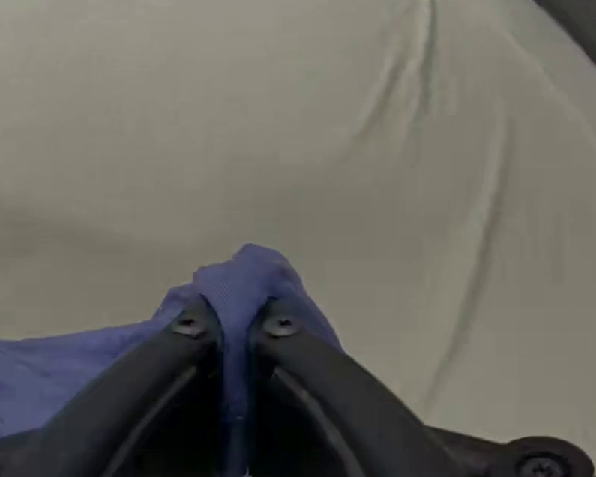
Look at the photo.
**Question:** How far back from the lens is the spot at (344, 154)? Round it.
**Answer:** I'd say 52 cm.

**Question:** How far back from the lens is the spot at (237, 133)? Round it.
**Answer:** I'd say 53 cm.

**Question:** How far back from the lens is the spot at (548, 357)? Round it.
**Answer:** I'd say 39 cm.

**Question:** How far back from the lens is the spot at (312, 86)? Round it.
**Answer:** I'd say 59 cm.

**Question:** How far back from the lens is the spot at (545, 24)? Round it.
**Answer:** I'd say 76 cm.

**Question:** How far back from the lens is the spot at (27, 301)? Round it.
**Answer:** I'd say 38 cm.

